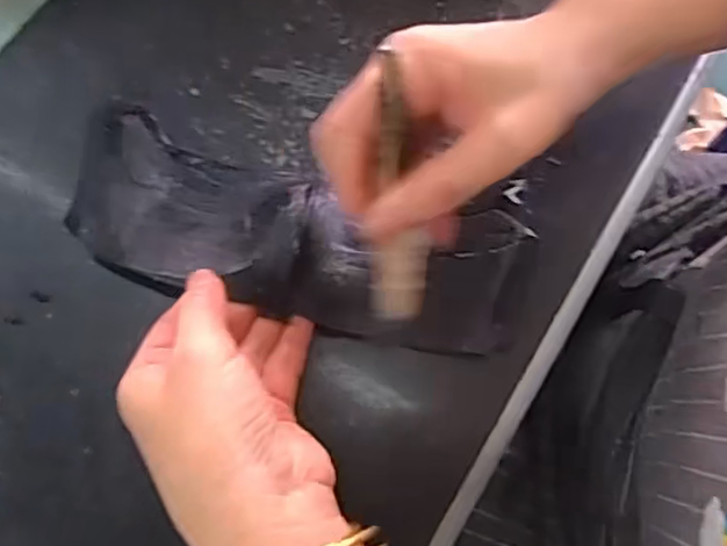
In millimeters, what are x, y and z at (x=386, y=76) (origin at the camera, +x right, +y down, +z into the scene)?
(7, -64, 236)

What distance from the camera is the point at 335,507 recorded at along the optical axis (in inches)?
9.79

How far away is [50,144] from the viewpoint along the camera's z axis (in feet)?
1.122

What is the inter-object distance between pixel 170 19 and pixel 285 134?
0.089 meters

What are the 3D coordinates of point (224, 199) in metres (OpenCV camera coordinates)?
(-0.065, -0.034, 0.338)

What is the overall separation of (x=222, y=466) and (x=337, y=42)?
235 millimetres

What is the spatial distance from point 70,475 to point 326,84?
0.711ft

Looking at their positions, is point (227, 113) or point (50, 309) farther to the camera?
point (227, 113)

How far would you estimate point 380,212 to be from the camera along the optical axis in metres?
0.263

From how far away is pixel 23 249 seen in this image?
0.330 metres

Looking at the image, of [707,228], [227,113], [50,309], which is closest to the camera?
[50,309]

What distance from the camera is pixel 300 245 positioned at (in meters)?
0.320

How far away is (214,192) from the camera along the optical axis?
34.0 cm

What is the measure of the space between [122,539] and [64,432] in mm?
52

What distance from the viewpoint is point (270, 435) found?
23.9cm

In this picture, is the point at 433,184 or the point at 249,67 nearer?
the point at 433,184

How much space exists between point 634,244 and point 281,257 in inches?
9.68

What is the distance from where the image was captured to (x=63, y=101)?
0.345m

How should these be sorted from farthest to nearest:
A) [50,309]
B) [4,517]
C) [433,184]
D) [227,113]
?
[227,113], [50,309], [4,517], [433,184]

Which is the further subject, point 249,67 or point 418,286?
point 249,67

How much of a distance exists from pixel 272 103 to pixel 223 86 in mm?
26

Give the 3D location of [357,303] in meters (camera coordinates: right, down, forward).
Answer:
(-0.003, 0.014, 0.323)

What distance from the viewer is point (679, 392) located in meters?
0.274
